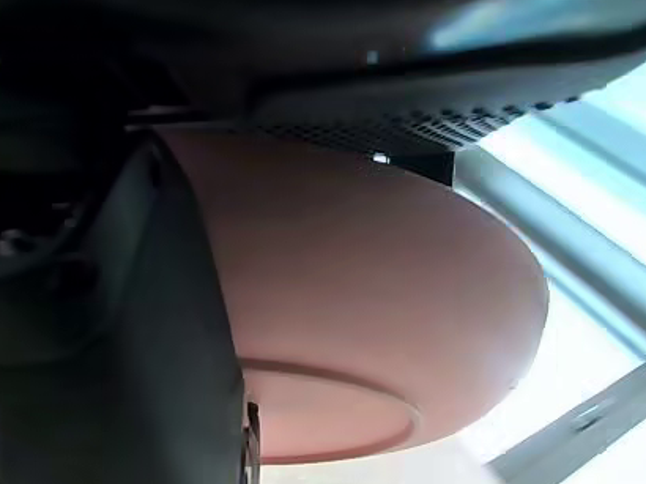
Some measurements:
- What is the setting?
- The setting is unclear, but the background is bright, with pale blue and grey bar-like shapes.
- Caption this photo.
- A smooth pink rounded object close up beside a dark gripper.
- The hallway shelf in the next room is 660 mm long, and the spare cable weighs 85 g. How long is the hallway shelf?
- 660 mm
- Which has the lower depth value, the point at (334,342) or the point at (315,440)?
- the point at (334,342)
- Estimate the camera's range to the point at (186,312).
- about 63 millimeters
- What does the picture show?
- A close view of a smooth, rounded pink object with an oval ring on it, next to dark gripper parts, with bright white and pale blue shapes behind.
